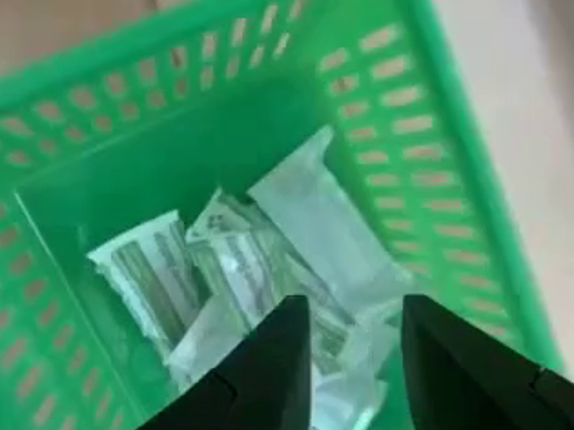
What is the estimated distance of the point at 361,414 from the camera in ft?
0.533

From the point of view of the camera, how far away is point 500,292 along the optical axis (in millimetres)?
139

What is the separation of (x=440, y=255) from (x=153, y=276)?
78 millimetres

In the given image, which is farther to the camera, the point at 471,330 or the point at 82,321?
the point at 82,321

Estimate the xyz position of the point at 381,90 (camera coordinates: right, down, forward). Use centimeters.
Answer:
(2.3, -3.1, 14.7)

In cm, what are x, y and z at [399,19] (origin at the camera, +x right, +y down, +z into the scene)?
(2.4, -4.2, 12.8)

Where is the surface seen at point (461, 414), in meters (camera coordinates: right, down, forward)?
(0.024, 0.027, 0.079)

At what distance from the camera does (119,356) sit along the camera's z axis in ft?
0.553

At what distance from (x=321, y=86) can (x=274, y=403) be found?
11.9cm

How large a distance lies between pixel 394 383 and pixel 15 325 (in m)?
0.113

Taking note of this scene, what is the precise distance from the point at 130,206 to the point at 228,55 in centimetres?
5.1

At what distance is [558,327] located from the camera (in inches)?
8.03

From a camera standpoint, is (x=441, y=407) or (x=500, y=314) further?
(x=500, y=314)

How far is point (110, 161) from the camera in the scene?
0.534ft

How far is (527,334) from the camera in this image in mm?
136

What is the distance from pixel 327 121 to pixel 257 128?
0.020m

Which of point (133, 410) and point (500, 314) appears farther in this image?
point (133, 410)

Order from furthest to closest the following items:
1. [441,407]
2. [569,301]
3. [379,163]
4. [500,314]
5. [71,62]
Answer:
[569,301] > [379,163] > [500,314] > [71,62] > [441,407]

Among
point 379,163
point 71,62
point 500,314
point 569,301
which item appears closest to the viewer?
point 71,62

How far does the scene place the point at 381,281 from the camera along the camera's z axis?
17.3 cm

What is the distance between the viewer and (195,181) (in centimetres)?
16.9

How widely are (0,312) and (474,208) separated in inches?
4.18

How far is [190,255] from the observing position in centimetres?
16.5
